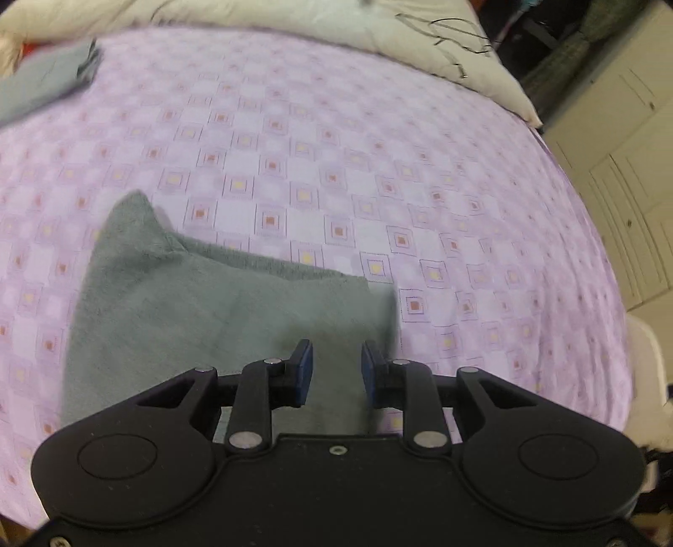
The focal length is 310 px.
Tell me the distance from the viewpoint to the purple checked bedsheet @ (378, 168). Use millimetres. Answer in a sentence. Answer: The purple checked bedsheet @ (378, 168) sits 377 millimetres from the camera.
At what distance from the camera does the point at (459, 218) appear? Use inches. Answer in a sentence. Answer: The point at (459, 218) sits 15.4 inches from the camera.
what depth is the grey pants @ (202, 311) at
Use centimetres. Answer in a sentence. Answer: Relative to the camera, the grey pants @ (202, 311) sits at a depth of 23.2 centimetres.
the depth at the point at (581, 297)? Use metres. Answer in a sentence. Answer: Seen from the camera, the point at (581, 297) lies at a depth of 0.438 metres.
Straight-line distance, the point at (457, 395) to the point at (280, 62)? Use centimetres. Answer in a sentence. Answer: The distance from the point at (457, 395) to the point at (280, 62) is 53.7 centimetres.
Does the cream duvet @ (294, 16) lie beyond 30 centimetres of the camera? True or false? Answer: true
